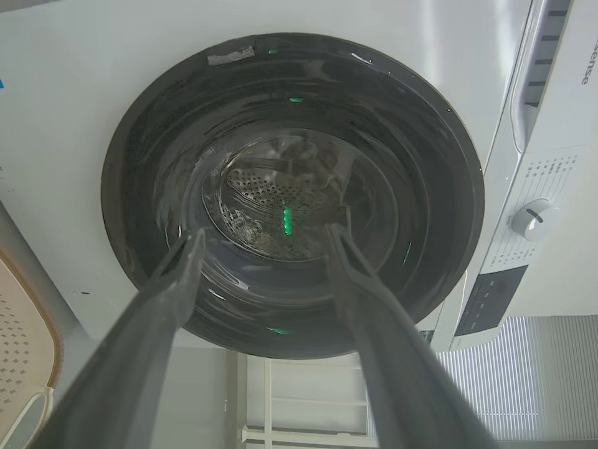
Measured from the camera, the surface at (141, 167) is 37.4 cm away.
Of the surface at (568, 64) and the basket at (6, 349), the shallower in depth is the surface at (568, 64).
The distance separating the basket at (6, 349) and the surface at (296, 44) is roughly 58.4 cm.
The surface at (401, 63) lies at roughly 31.9 cm from the camera.
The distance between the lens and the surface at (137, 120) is 33.6 cm.
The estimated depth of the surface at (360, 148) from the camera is 38.2 cm.
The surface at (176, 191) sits 41.4 cm from the camera.
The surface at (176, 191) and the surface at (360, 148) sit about 25.4 cm from each other.
